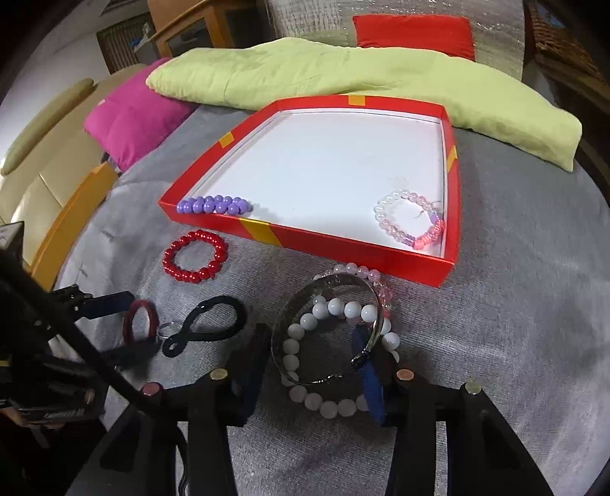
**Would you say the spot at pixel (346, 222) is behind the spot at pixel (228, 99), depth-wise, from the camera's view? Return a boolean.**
false

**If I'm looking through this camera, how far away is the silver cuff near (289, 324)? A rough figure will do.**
14 cm

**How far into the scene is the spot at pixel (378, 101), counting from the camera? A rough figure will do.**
26 cm

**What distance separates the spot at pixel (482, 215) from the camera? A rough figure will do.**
16 cm

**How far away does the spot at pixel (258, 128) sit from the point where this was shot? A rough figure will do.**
30 cm

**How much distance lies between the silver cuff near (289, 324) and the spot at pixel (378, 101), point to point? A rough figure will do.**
32 cm

